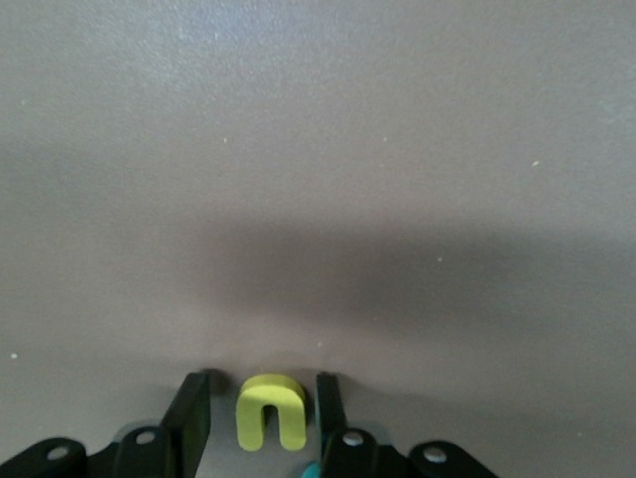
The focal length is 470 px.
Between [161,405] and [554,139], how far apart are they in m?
0.157

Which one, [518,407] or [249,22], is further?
[518,407]

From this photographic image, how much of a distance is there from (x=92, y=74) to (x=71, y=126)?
0.059ft

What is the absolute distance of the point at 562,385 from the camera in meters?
0.160

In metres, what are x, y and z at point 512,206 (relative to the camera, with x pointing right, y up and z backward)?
(0.060, 0.010, -0.148)

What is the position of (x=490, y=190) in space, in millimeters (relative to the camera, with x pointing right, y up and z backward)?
(53, 15, -148)

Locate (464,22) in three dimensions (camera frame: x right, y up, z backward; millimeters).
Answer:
(43, 64, -138)

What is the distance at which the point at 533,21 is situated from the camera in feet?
0.453

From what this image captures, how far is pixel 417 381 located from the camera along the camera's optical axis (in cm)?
16.0

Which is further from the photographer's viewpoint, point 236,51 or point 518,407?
point 518,407

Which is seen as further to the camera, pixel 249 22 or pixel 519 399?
pixel 519 399

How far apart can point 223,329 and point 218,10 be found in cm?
10.2

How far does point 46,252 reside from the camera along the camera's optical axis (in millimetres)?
153

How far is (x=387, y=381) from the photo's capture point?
160 mm

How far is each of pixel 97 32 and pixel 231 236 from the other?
76 mm

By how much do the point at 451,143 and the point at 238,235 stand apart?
0.073m

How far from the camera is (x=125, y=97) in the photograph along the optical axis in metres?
0.144

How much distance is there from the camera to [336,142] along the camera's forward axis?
0.145m

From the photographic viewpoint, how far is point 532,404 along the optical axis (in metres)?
0.161

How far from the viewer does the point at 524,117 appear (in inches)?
5.65
